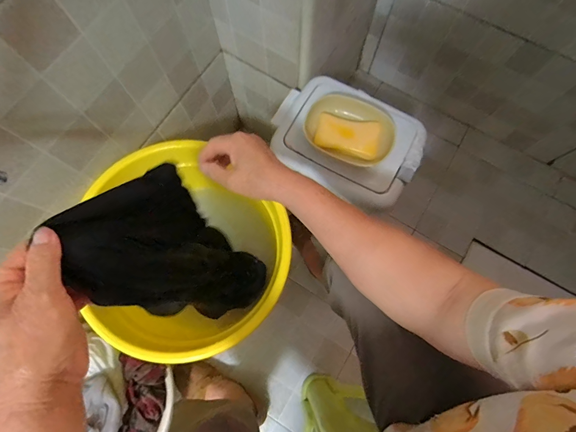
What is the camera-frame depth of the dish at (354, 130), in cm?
52.5
